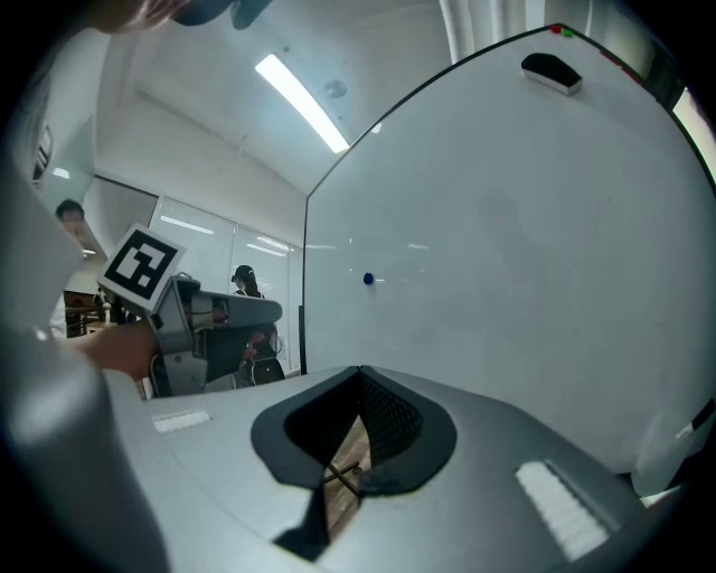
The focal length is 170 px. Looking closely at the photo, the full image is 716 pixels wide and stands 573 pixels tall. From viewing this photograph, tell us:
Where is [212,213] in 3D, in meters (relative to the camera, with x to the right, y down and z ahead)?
(-1.943, -0.922, 1.707)

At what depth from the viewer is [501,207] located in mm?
204

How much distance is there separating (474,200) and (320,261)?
1.775 feet

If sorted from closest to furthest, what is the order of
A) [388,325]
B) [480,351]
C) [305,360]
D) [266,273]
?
[480,351]
[388,325]
[305,360]
[266,273]

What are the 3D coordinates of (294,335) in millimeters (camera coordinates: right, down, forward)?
(-1163, 924, 2836)

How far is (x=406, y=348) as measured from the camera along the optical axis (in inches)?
12.76

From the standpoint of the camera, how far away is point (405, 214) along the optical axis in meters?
0.350

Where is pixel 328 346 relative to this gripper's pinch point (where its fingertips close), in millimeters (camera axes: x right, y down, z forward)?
(-103, 167, 457)

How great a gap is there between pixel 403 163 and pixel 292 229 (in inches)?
114.75

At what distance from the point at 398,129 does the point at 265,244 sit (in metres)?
2.649

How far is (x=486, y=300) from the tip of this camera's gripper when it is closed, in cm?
23.0

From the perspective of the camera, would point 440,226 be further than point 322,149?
No

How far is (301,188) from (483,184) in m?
3.210

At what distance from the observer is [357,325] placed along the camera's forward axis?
1.469 feet

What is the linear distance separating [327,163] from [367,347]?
2701 millimetres

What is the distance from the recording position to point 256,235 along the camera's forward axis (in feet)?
7.633

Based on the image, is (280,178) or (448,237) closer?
(448,237)

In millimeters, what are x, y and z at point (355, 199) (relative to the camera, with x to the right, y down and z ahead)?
(-15, -262, 499)

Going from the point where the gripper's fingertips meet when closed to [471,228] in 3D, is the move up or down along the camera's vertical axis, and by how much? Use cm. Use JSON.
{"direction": "up", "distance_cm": 14.3}

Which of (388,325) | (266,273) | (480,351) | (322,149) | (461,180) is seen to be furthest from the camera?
(266,273)

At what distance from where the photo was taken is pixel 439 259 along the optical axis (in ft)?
0.940

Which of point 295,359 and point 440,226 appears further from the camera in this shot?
point 295,359

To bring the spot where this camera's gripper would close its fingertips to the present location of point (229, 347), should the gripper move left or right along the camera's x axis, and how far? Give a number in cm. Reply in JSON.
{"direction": "left", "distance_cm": 14.7}

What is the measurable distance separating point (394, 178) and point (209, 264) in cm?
241.5

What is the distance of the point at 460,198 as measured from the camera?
25.6 centimetres

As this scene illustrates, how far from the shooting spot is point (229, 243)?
1.970 meters

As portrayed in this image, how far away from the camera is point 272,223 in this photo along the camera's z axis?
8.268 ft
